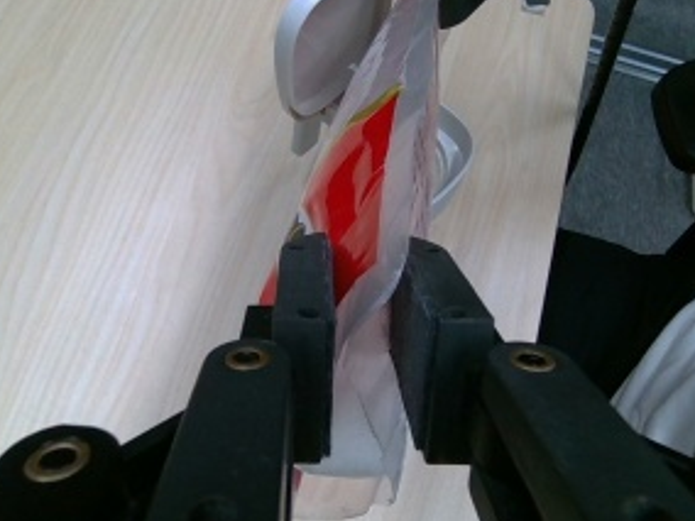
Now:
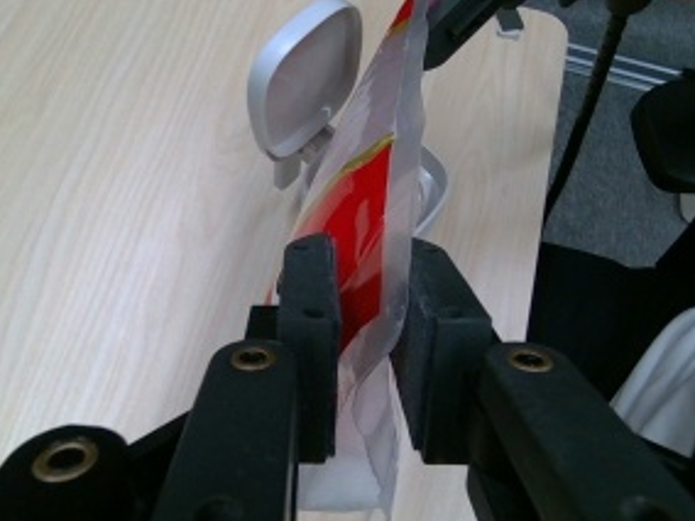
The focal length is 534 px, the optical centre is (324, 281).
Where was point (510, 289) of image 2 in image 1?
[526, 266]
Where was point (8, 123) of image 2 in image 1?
[22, 80]
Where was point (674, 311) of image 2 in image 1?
[685, 299]
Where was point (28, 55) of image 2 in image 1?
[43, 11]
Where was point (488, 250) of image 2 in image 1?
[504, 227]
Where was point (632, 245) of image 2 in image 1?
[641, 239]
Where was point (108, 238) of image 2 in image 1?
[121, 200]
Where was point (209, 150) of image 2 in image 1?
[225, 115]
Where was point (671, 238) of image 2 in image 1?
[680, 233]
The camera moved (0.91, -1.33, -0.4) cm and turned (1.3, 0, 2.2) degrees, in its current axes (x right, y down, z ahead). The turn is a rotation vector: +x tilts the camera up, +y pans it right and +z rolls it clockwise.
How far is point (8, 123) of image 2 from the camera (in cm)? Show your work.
Match in image 1: (22, 80)
Lens distortion: small
With the camera's turn undone = (22, 80) rotated by (-1.3, 0, -2.2) degrees = (17, 105)
Shift in y = 105 - 123 = -18 px
Pixels from centre = 105 - 281 = -176 px
Depth = (focal length * move down - pixels from centre * move ahead) / shift = (534 * (-1.33) - (-176) * (-0.4)) / (-18) = (-710.22 - 70.4) / (-18) = -780.62 / (-18) = 43.4 cm
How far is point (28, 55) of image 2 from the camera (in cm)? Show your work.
Match in image 1: (43, 11)
Lens distortion: small
With the camera's turn undone = (43, 11) rotated by (-1.3, 0, -2.2) degrees = (36, 37)
Shift in y = 37 - 55 = -18 px
Pixels from centre = 37 - 281 = -244 px
Depth = (focal length * move down - pixels from centre * move ahead) / shift = (534 * (-1.33) - (-244) * (-0.4)) / (-18) = (-710.22 - 97.6) / (-18) = -807.82 / (-18) = 44.9 cm
